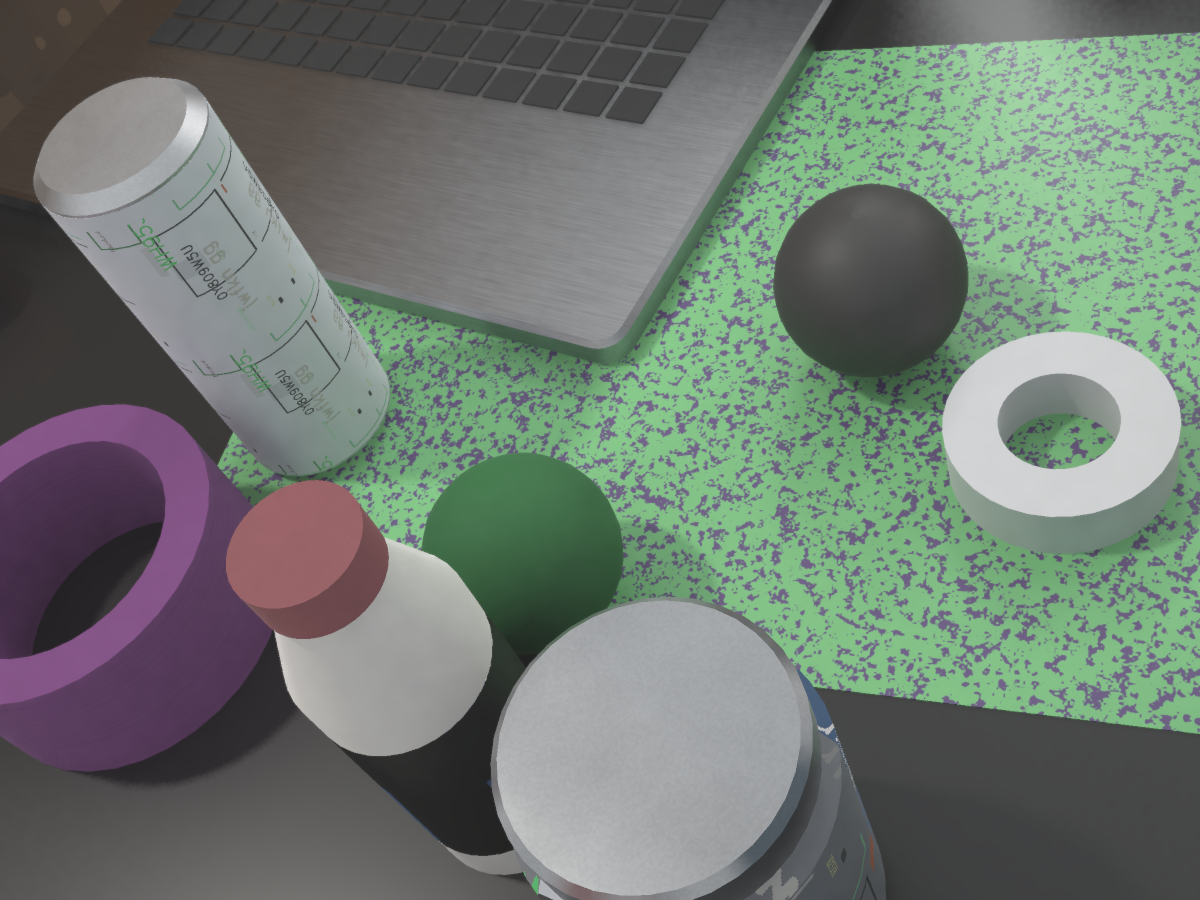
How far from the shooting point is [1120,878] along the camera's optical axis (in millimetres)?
331

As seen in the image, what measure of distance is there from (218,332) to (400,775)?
0.157m

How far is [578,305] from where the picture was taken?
0.469 meters

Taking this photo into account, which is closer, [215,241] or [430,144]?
[215,241]

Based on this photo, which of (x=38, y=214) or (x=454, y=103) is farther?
(x=38, y=214)

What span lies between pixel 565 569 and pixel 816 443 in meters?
0.097

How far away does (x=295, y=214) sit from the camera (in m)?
0.539

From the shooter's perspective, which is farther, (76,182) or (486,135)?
(486,135)

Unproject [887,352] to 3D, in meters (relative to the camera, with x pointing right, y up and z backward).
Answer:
(0.082, 0.028, -0.401)

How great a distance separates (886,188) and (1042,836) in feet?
0.597

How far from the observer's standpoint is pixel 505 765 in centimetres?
28.2

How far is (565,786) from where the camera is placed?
0.905 feet

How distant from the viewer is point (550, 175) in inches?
20.08

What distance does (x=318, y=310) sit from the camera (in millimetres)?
436

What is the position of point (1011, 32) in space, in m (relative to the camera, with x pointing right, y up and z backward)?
(0.147, 0.149, -0.503)

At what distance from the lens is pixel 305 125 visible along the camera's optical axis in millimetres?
570

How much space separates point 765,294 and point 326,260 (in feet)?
0.542

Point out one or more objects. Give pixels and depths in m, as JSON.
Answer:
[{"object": "can", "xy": [213, 271], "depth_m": 0.397}]
